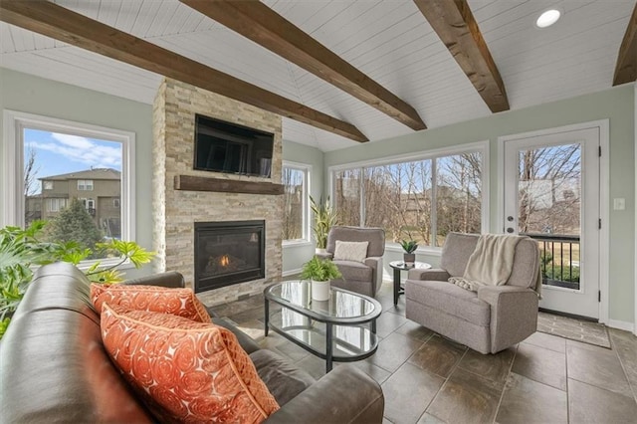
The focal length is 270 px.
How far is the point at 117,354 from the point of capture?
2.46ft

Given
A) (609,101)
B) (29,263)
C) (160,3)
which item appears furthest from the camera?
(609,101)

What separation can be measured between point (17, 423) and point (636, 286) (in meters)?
4.19

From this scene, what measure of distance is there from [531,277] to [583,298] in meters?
1.31

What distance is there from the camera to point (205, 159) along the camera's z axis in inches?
132

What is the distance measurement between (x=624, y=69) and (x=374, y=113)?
2.51 meters

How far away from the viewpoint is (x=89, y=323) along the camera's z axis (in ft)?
2.88

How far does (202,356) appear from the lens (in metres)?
0.64

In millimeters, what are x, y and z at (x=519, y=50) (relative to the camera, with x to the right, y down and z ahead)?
(1954, -1576, 2611)

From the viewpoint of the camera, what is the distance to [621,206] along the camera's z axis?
2721mm

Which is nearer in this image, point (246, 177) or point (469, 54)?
point (469, 54)

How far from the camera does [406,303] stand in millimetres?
2732

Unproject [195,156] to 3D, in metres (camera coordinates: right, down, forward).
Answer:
(-1.50, -0.67, 3.27)

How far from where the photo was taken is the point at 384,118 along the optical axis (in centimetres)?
411

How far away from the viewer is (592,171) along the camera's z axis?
287 centimetres

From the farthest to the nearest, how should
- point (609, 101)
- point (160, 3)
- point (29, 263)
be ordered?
point (609, 101)
point (160, 3)
point (29, 263)

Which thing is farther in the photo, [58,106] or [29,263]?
[58,106]

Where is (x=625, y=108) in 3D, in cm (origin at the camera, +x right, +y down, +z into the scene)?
(309, -104, 270)

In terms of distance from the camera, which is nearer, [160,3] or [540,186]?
[160,3]

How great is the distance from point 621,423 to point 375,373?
138 cm

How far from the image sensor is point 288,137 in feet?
16.0

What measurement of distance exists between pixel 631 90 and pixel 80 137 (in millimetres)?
5802

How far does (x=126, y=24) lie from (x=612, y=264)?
16.9ft
